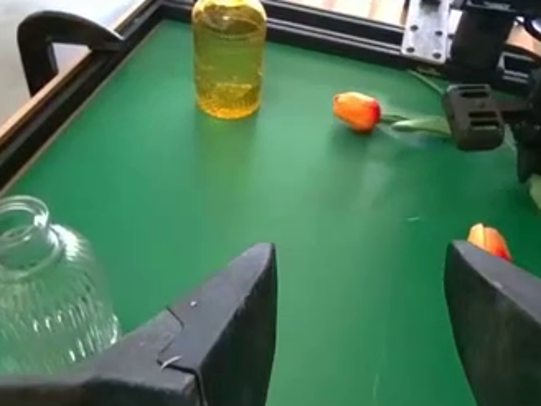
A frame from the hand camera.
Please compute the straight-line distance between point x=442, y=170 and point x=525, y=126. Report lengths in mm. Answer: Estimated: 96 millimeters.
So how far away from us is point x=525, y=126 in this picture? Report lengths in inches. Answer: 15.3 inches or so.
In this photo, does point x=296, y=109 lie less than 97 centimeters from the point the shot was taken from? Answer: Yep.
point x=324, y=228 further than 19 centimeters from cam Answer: Yep.
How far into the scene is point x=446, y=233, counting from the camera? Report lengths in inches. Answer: Depth: 16.6 inches.
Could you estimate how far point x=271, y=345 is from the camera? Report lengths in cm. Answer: Around 9.6 centimeters.
